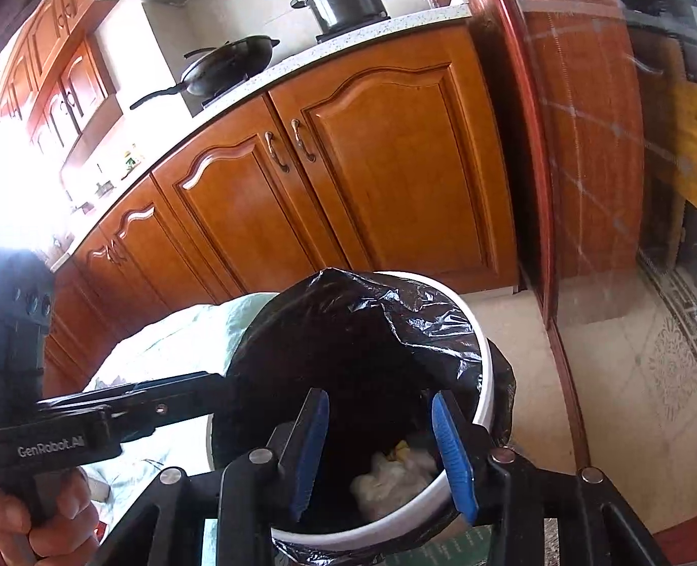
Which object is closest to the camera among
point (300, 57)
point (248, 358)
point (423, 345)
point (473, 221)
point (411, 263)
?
point (423, 345)

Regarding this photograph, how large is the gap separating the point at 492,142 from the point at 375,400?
57.9 centimetres

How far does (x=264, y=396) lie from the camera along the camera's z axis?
24.1 centimetres

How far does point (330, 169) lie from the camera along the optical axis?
0.693 metres

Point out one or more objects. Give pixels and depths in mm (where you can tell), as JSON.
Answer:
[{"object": "pot", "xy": [344, 2]}, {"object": "pan", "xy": [228, 65]}, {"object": "red-framed glass door", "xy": [597, 171]}, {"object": "bin", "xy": [486, 374], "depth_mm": 137}]

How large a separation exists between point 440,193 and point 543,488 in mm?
692

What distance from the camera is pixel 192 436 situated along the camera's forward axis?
22.8cm

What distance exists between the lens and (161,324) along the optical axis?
0.630 metres

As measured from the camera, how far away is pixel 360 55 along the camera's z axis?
0.512 meters

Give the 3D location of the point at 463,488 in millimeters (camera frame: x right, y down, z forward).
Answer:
(30, 54, 65)

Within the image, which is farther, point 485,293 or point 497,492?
point 485,293

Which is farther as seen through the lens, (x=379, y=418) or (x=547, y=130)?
(x=547, y=130)

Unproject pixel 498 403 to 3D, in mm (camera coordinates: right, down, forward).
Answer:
(73, 58, 132)

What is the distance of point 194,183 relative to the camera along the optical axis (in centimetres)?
77.1

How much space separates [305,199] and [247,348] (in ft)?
1.878

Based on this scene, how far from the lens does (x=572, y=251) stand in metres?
0.435

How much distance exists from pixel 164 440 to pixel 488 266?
0.792 meters

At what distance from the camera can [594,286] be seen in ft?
1.142
